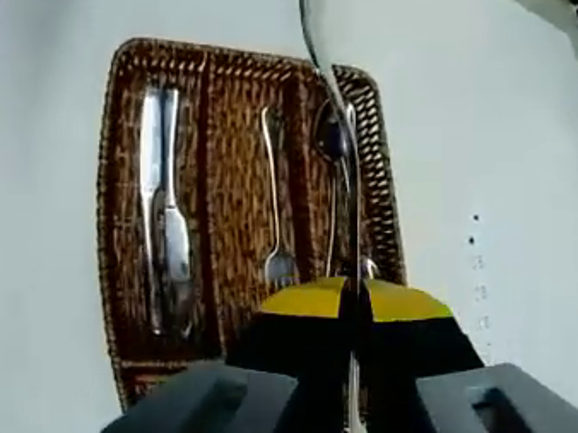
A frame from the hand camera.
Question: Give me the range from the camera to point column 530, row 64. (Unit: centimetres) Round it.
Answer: 55 centimeters

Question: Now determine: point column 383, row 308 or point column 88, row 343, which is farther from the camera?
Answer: point column 88, row 343

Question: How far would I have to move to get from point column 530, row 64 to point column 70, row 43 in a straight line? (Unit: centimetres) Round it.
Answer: 77 centimeters

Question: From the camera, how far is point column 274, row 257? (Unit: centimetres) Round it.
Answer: 32 centimeters

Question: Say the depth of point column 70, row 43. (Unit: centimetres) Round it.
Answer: 28 centimeters

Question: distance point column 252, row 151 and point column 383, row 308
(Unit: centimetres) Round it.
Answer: 26 centimeters

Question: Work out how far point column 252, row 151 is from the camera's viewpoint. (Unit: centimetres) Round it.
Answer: 33 centimeters

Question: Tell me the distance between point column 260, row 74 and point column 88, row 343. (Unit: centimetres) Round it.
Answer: 30 centimeters

